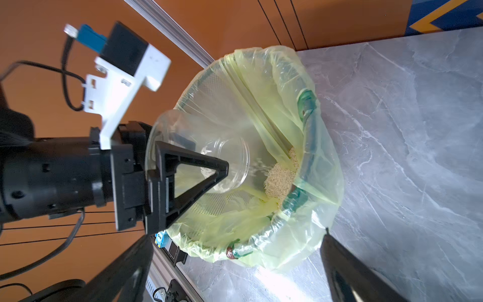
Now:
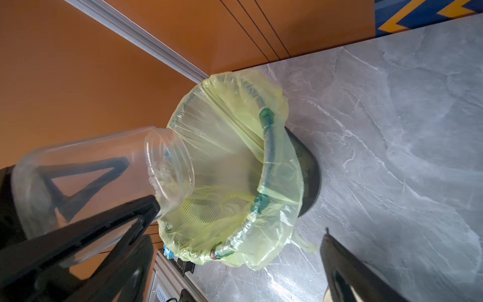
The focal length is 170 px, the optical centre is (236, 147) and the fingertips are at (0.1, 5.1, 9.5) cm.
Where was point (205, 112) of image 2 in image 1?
[220, 93]
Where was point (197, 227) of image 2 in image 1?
[203, 219]
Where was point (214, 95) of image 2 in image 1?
[235, 74]
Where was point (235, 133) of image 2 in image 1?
[250, 120]
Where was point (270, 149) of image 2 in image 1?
[312, 137]
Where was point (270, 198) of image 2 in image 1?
[309, 195]
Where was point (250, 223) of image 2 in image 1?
[283, 222]
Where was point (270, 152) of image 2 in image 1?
[312, 141]
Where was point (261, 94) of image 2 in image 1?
[301, 74]
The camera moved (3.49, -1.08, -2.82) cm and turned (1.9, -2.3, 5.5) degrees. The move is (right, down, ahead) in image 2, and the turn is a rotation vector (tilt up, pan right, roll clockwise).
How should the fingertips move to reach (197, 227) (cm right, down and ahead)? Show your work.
Match in image 1: (203, 219)
Lens distortion: small
Corrected for the turn = (203, 219) rotated by (-1.9, 2.3, -5.5) degrees = (217, 228)
Disparity in x = 217 − 197 = 20 px
Pixels from centre = 217 − 236 = -19 px
Depth = (focal length × move right − pixels from centre × move ahead) ÷ disparity = (170 × 3.49 − (-19) × (-2.82)) ÷ 20 = (593.3 − 53.58) ÷ 20 = 539.72 ÷ 20 = 27.0 cm
Right of the camera ≈ -6.2 cm
Down from the camera ≈ 11.9 cm
From the fingertips = (right, down, depth) − fingertips = (-6.2, 11.9, 27.0) − (0.1, 5.1, 9.5) = (-6.3, 6.8, 17.5) cm
Would the fingertips close on that exact spot? no
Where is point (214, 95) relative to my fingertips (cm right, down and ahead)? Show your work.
Match in image 1: (235, 74)
Lens distortion: small
Corrected for the turn = (235, 74) rotated by (-1.9, 2.3, -5.5) degrees = (235, 81)
Disparity in x = 235 − 214 = 21 px
Pixels from centre = 235 − 236 = -1 px
Depth = (focal length × move right − pixels from centre × move ahead) ÷ disparity = (170 × 3.49 − (-1) × (-2.82)) ÷ 21 = (593.3 − 2.82) ÷ 21 = 590.48 ÷ 21 = 28.1 cm
Right of the camera ≈ -3.7 cm
Down from the camera ≈ -8.1 cm
From the fingertips = (right, down, depth) − fingertips = (-3.7, -8.1, 28.1) − (0.1, 5.1, 9.5) = (-3.8, -13.2, 18.6) cm
Would the fingertips close on that exact spot? no
